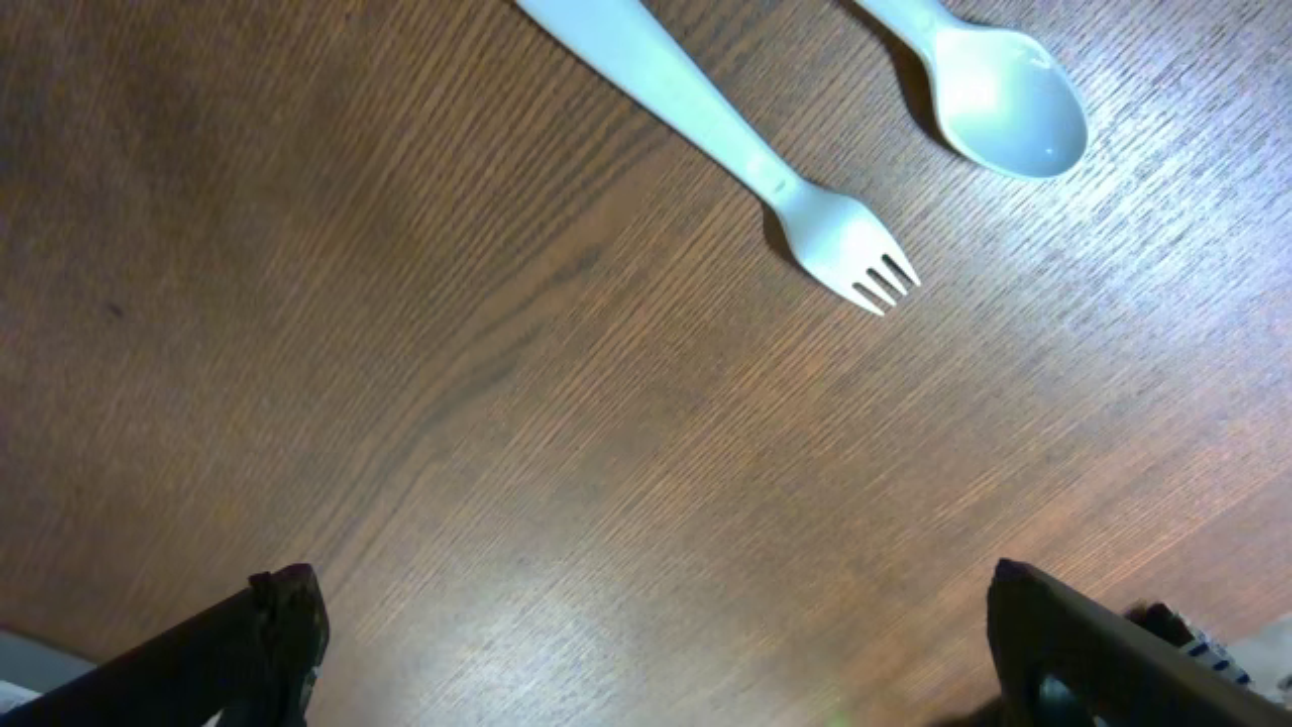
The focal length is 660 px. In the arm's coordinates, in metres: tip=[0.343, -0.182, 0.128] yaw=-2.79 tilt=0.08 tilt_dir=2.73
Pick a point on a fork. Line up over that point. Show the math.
Fork: pixel (612, 33)
Spot straight below the gripper: (618, 274)
Offset right in the picture ≈ -0.002 m
Offset up in the picture ≈ 0.071 m
Picture right, in the arm's axes = (cos(yaw), sin(yaw)) = (cos(-2.79), sin(-2.79)) = (-0.939, -0.344)
Picture up, in the arm's axes = (-sin(yaw), cos(yaw)) = (0.344, -0.939)
Move = offset right · picture right + offset up · picture up = -0.002 · (-0.939, -0.344) + 0.071 · (0.344, -0.939) = (0.026, -0.066) m
Goal = tip + move = (0.343, -0.182) + (0.026, -0.066) = (0.369, -0.248) m
Distance to move = √(0.026² + (-0.066)²) = 0.071 m
Lined up before the move (within 0.02 m)? 0.071 ≥ 0.02, so no
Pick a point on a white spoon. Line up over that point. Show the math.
White spoon: pixel (1006, 101)
Spot straight below the gripper: (618, 274)
Offset right in the picture ≈ 0.110 m
Offset up in the picture ≈ 0.054 m
Picture right, in the arm's axes = (cos(yaw), sin(yaw)) = (cos(-2.79), sin(-2.79)) = (-0.939, -0.344)
Picture up, in the arm's axes = (-sin(yaw), cos(yaw)) = (0.344, -0.939)
Move = offset right · picture right + offset up · picture up = 0.110 · (-0.939, -0.344) + 0.054 · (0.344, -0.939) = (-0.085, -0.089) m
Goal = tip + move = (0.343, -0.182) + (-0.085, -0.089) = (0.258, -0.271) m
Distance to move = √((-0.085)² + (-0.089)²) = 0.123 m
Lined up before the move (within 0.02 m)? 0.123 ≥ 0.02, so no
